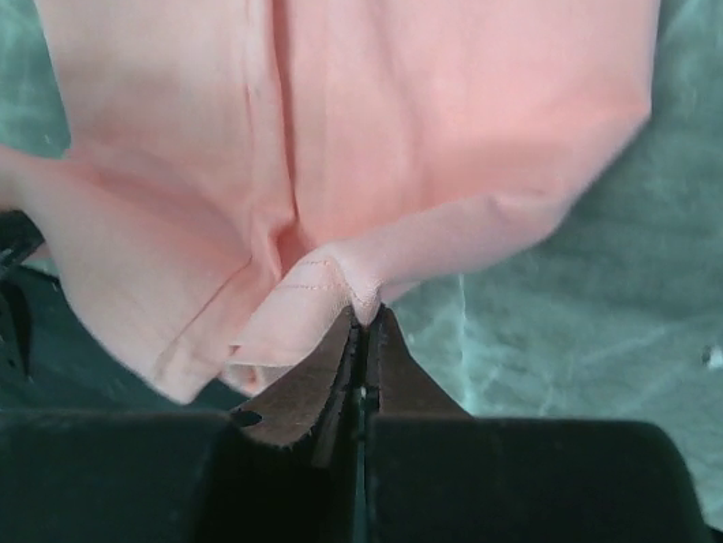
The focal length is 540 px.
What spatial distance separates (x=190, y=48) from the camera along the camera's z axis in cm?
19.8

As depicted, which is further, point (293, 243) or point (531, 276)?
point (293, 243)

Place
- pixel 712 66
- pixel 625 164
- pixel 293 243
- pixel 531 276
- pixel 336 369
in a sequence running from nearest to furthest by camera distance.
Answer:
pixel 336 369
pixel 712 66
pixel 625 164
pixel 531 276
pixel 293 243

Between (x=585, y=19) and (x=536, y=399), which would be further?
(x=536, y=399)

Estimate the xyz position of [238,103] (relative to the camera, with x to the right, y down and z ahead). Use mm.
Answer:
(-46, -62, 198)

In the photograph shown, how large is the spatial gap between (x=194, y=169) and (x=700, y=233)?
7.25 inches

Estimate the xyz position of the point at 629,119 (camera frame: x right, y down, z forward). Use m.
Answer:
(0.076, -0.043, 0.146)

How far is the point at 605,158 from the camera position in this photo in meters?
0.153

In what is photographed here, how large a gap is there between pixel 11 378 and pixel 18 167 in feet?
0.727

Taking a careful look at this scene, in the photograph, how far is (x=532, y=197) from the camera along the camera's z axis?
15.8 cm

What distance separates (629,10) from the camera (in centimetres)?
13.7

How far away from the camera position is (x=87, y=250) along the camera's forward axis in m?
0.196

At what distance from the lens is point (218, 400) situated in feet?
0.925

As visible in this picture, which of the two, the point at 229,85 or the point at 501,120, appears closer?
the point at 501,120

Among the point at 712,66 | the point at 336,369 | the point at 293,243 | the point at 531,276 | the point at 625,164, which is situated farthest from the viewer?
the point at 293,243

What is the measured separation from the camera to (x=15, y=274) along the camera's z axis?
1.044 ft

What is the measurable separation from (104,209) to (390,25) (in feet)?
0.395

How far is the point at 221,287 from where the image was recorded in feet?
0.656

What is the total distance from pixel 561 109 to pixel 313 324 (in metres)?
0.096

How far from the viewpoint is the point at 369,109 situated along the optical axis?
177 millimetres

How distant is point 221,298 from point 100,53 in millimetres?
113

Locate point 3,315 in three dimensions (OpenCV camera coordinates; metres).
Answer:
(-0.213, 0.026, 0.327)

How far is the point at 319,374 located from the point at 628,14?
12.4 cm
